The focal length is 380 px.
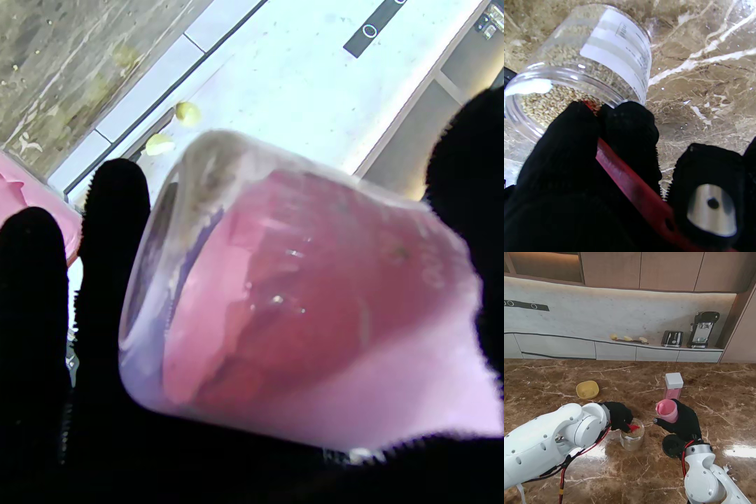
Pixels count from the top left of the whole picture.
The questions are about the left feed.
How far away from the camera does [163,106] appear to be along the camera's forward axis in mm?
628

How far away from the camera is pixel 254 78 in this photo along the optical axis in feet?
2.242

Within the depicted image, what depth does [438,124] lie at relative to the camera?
30.55 inches

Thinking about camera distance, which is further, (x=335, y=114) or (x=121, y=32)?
(x=335, y=114)

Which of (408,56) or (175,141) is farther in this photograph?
(408,56)

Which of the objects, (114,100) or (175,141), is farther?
(175,141)

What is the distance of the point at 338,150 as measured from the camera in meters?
0.711

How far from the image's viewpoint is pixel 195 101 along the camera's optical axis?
64.9cm

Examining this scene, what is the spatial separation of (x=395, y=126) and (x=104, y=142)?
531 mm

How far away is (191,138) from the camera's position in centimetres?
63.8

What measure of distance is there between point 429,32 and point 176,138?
0.563 meters

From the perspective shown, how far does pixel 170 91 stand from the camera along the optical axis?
2.086 feet

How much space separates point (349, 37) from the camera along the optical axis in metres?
0.747

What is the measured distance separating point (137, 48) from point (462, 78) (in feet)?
2.240

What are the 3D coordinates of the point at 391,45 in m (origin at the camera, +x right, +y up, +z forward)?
(0.268, 0.402, 0.770)

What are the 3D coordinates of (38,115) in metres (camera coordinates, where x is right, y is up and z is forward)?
(-0.178, 0.115, 0.301)
